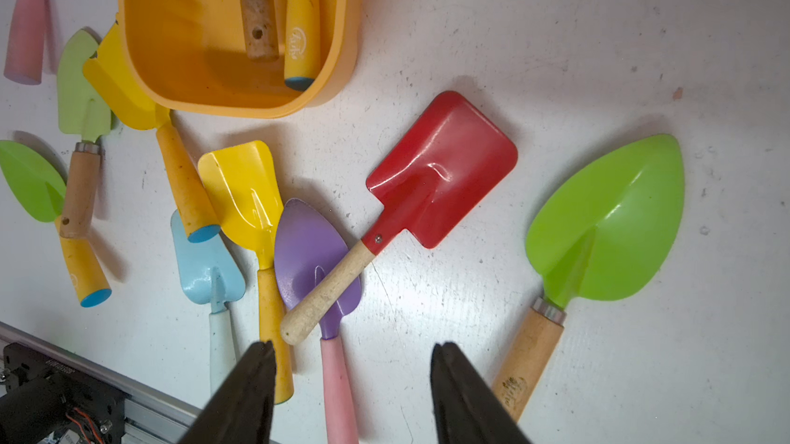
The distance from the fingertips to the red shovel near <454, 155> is 15.2 centimetres.
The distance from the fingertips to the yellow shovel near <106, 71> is 34.7 centimetres.
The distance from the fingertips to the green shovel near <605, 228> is 18.8 centimetres.
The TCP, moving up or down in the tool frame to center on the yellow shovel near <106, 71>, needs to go 4.2 centimetres up.
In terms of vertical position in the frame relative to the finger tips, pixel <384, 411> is further down.
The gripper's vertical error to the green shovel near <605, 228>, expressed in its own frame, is 2.6 centimetres down.
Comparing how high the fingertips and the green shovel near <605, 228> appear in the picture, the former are lower.
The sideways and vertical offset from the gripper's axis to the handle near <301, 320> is 4.6 centimetres left and 10.3 centimetres down.
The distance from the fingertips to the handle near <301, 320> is 15.3 centimetres.
